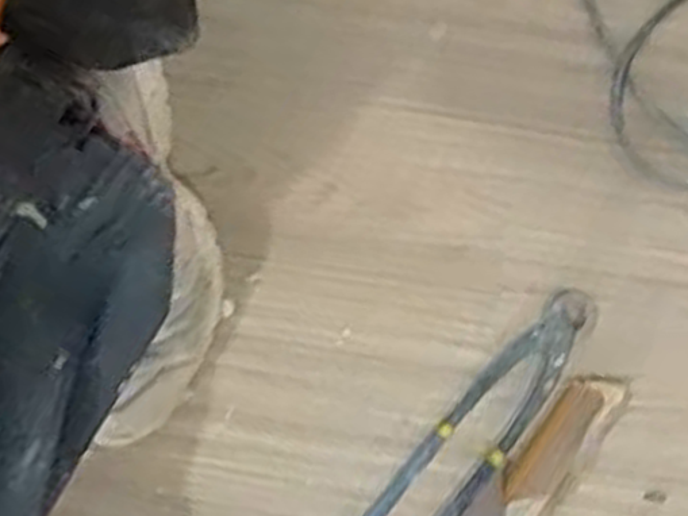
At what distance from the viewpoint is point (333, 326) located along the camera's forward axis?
724mm

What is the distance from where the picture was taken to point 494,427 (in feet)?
2.267

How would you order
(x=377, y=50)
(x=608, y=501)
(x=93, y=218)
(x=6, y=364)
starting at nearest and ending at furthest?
1. (x=6, y=364)
2. (x=93, y=218)
3. (x=608, y=501)
4. (x=377, y=50)

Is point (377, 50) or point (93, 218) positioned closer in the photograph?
point (93, 218)

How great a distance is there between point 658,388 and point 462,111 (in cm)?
23.6

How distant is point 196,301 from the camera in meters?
0.687

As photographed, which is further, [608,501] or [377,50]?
[377,50]

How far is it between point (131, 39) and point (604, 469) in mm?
399

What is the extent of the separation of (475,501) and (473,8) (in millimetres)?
346

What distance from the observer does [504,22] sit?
75.0 cm

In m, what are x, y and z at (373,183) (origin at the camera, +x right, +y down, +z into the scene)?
(0.022, -0.053, 0.742)

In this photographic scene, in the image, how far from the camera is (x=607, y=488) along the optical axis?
67.7 centimetres

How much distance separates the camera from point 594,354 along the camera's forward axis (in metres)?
0.698

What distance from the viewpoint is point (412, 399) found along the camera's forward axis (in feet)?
2.313

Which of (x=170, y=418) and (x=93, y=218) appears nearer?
(x=93, y=218)

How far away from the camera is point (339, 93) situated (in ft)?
2.460

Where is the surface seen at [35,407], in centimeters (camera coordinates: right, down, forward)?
(-14.5, 7.0, 53.9)

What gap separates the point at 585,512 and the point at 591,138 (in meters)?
0.255

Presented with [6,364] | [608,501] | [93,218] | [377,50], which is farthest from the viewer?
[377,50]

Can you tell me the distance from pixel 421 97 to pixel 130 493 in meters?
0.326

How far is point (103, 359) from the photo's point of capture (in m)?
0.575

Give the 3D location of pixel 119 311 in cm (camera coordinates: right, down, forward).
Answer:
(-11.6, 2.7, 58.2)

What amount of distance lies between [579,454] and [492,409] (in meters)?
0.063
